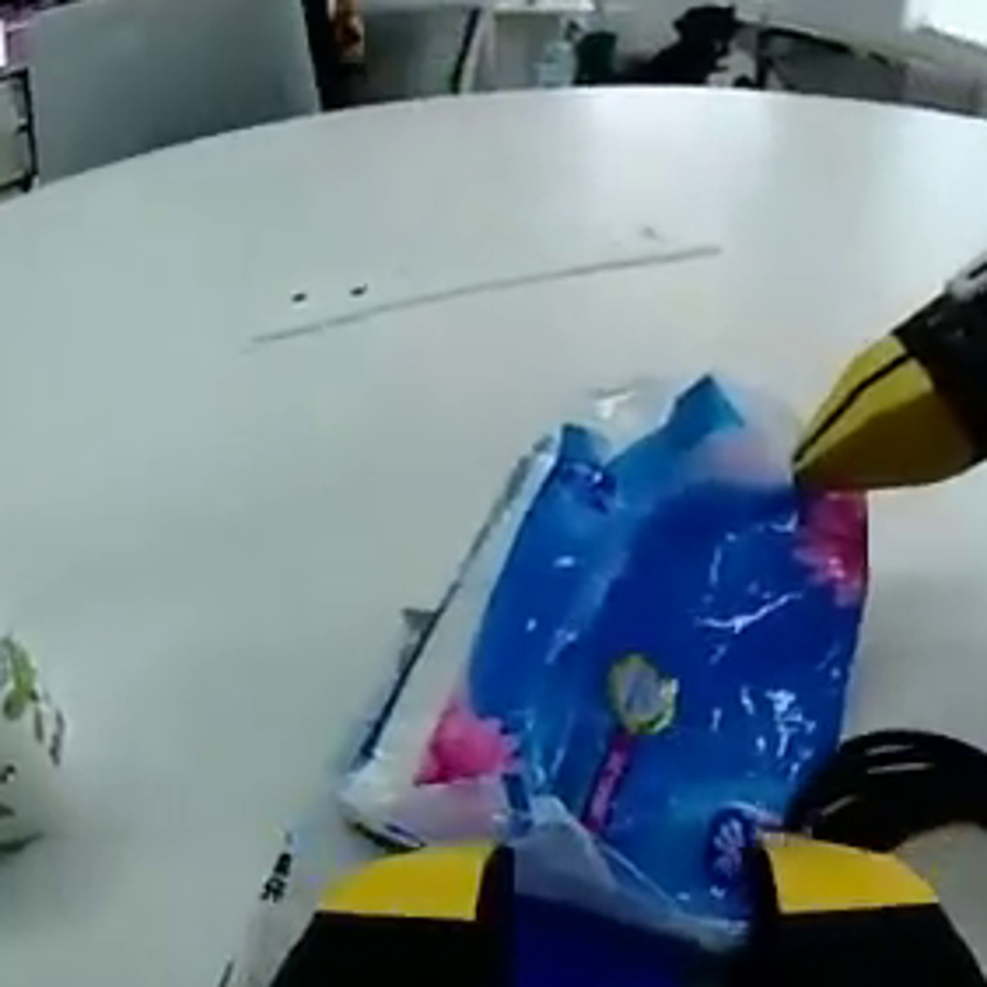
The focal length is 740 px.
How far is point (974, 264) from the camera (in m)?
0.19
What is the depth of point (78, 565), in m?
0.22
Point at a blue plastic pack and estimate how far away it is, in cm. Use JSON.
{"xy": [621, 687], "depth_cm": 16.2}
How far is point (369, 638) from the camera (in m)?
0.21
